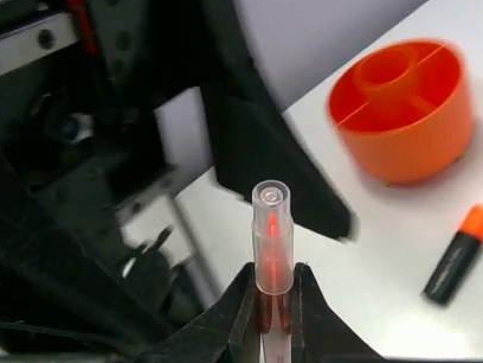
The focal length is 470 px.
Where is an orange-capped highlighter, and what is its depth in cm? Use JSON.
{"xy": [478, 225], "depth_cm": 43.7}
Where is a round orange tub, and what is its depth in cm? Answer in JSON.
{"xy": [399, 107], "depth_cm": 47.5}
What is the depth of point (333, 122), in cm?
49.8
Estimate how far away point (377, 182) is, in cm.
54.7
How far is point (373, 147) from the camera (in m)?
0.469
